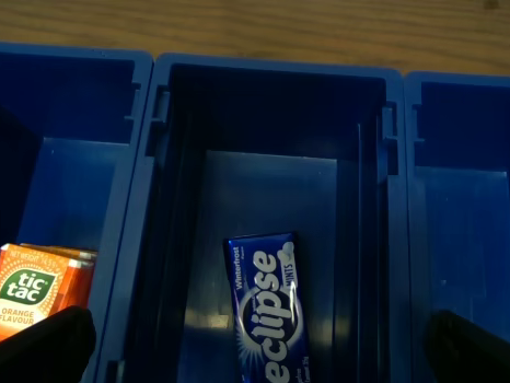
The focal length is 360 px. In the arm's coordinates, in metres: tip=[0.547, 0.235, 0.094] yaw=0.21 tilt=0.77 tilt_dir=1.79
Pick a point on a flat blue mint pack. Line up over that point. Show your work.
Flat blue mint pack: pixel (269, 306)
Spot straight below the gripper: (264, 307)
Error right in the image ≈ 0.003 m
Error up in the image ≈ -0.001 m
Image right, in the arm's axes = (cos(yaw), sin(yaw)) = (cos(0.21), sin(0.21)) = (0.978, 0.208)
Image up, in the arm's axes = (-sin(yaw), cos(yaw)) = (-0.208, 0.978)
Move = error right · image right + error up · image up = 0.003 · (0.978, 0.208) + (-0.001) · (-0.208, 0.978) = (0.003, 0.000) m
New position = tip + move = (0.547, 0.235) + (0.003, 0.000) = (0.550, 0.235) m
Distance to move = √(0.003² + 0.000²) = 0.003 m
Lined up before moving (within 0.02 m)? 0.003 < 0.02, so yes
